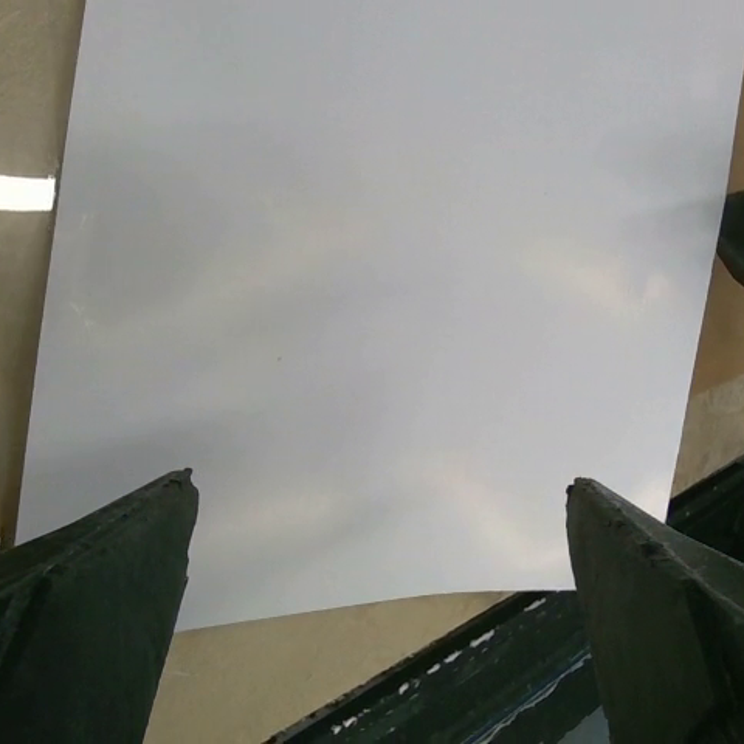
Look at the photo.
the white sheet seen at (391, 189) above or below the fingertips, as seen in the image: above
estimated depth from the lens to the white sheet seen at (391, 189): 27.0 centimeters
